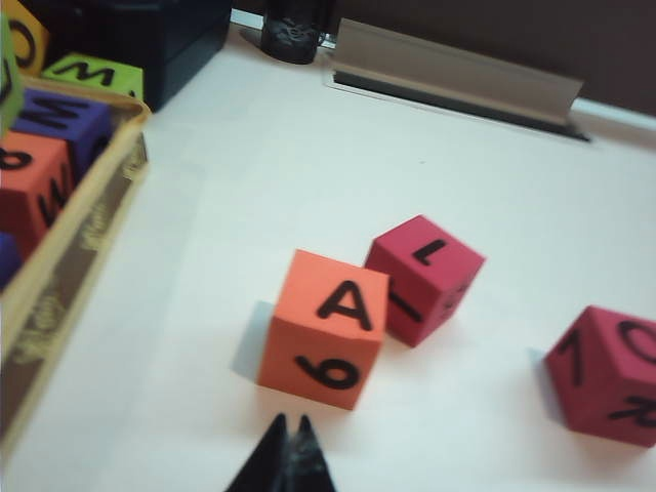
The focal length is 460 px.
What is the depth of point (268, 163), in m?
0.410
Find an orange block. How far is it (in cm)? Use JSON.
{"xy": [326, 328], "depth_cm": 20.7}
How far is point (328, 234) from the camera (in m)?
0.351
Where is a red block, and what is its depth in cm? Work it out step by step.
Pixel: (602, 363)
Endpoints: (600, 308), (600, 436)
Apparent size = 436 - 308 = 128 px
Actual size ~ 7.0 cm
Depth = focal length * actual size / apparent size = 460 * 7.0 / 128 = 25.2 cm
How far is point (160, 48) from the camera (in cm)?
39.2
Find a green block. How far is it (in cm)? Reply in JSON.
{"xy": [78, 69], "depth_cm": 34.2}
